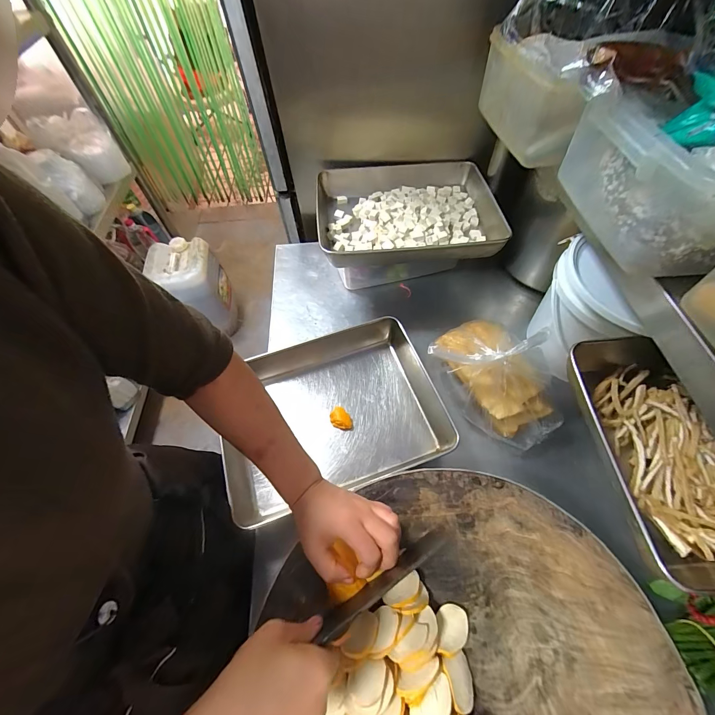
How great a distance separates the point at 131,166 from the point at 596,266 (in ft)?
5.014

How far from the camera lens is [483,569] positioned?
1.326 ft

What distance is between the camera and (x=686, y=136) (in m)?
0.332

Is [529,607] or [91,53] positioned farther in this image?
[91,53]

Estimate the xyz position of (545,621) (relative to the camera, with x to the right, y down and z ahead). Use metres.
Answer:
(0.213, 0.299, 0.377)

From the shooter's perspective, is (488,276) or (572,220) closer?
(572,220)

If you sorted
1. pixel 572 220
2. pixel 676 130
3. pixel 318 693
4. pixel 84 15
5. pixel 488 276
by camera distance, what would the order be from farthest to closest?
1. pixel 84 15
2. pixel 488 276
3. pixel 572 220
4. pixel 676 130
5. pixel 318 693

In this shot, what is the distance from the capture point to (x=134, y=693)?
308 mm

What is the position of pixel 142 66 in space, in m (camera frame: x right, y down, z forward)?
(-1.064, -1.439, 1.646)

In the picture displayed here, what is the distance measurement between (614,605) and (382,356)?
464 millimetres

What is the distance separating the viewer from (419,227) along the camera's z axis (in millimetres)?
646

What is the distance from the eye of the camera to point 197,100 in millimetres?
1841

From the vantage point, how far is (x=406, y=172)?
71.9 centimetres

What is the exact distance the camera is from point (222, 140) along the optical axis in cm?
192.1

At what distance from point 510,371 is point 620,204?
25.9cm

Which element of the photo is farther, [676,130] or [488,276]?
[488,276]

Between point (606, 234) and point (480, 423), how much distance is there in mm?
319

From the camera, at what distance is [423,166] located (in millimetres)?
723

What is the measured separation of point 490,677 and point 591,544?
7.57 inches

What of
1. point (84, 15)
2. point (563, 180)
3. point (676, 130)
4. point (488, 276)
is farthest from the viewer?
point (84, 15)

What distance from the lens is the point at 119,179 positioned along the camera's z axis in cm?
127.6

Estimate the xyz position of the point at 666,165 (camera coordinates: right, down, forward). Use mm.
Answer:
(272, -169, 293)

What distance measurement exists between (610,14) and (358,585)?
2.235 feet
